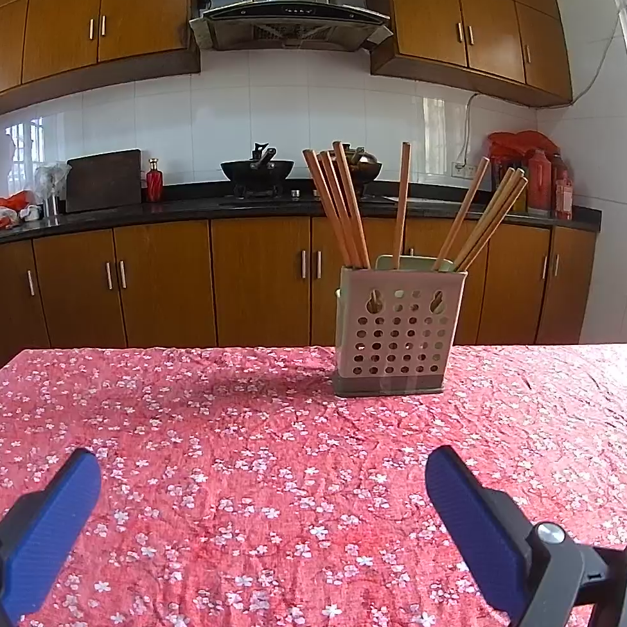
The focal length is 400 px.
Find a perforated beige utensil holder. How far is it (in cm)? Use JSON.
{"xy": [396, 319], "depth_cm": 37.9}
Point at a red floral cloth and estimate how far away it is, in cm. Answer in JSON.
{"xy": [264, 577], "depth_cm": 21.2}
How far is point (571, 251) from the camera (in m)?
1.433
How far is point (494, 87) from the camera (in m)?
1.463
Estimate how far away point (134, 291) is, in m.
1.455
